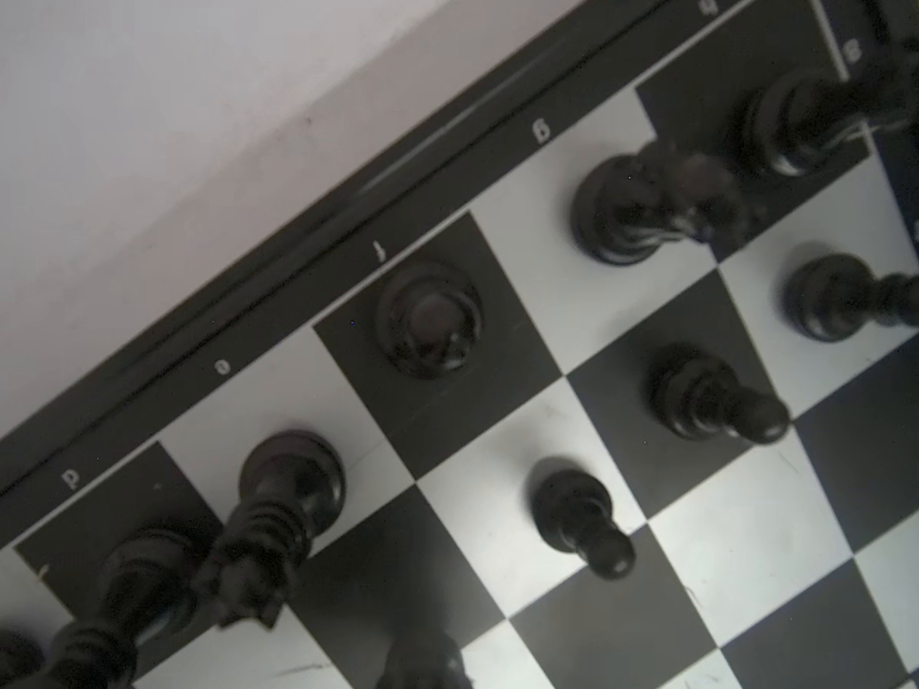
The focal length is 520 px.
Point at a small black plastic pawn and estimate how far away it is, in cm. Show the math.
Location: (708, 405)
Opposite edges: (659, 369), (768, 444)
Size in pixels = sqrt((768 - 659)^2 + (444 - 369)^2) = 132 px
Actual size ≈ 2.4 cm
Depth = focal length * actual size / size in pixels = 520 * 2.4 / 132 = 9.5 cm
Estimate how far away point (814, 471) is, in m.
0.11
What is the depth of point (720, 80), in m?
0.10
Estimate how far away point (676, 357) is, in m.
0.10
